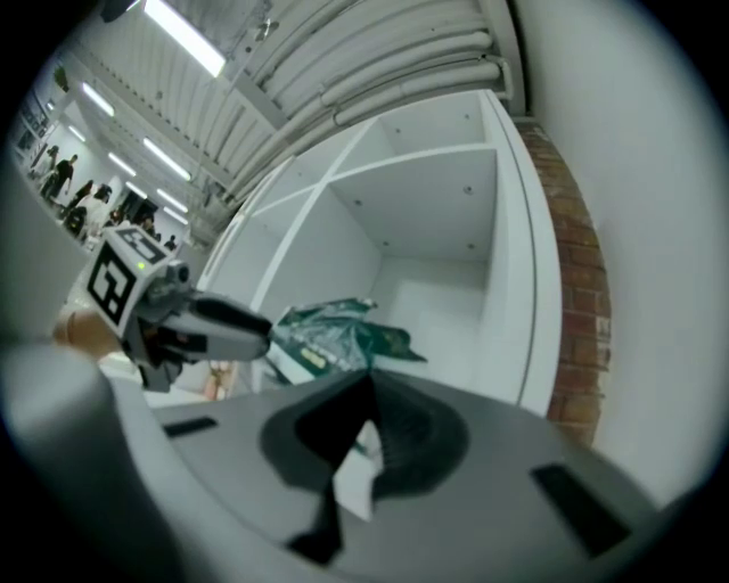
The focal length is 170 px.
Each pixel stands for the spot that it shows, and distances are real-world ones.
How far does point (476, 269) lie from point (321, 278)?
1.011ft

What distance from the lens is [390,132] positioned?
38.0 cm

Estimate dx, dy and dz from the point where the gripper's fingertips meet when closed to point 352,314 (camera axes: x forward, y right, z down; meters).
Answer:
(0.059, -0.008, -0.026)

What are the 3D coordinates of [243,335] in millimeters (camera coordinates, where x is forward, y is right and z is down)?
(138, -117, 45)

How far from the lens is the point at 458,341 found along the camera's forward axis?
0.29 meters

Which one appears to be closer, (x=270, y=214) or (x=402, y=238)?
(x=402, y=238)

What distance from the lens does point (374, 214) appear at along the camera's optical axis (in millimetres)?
309

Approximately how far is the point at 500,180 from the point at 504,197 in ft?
0.09

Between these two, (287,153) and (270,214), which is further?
(287,153)

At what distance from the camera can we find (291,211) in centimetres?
39.6

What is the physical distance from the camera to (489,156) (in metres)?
0.14

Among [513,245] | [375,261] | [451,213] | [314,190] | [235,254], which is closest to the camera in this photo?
[513,245]

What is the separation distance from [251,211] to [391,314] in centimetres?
57.7

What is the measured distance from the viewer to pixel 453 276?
341 millimetres

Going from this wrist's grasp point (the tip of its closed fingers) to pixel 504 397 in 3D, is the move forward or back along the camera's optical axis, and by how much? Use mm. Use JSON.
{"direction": "back", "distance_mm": 40}

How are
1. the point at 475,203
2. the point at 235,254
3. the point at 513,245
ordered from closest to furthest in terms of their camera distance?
the point at 513,245 → the point at 475,203 → the point at 235,254

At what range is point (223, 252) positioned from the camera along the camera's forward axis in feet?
1.49

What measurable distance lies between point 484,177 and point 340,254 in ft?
0.85

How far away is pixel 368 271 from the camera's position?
406 millimetres

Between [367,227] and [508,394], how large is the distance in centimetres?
34.9

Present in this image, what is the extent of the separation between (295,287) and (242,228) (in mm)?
444

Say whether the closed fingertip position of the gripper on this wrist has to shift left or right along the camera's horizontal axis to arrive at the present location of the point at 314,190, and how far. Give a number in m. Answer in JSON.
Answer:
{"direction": "left", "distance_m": 0.089}

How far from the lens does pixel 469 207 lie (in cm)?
21.4

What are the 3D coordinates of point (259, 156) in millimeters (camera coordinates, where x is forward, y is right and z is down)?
(1302, -1090, -1315)

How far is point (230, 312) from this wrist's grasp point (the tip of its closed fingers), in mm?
174

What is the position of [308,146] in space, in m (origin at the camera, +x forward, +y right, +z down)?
(1.152, -0.497, -1.179)

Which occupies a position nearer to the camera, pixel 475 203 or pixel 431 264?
pixel 475 203
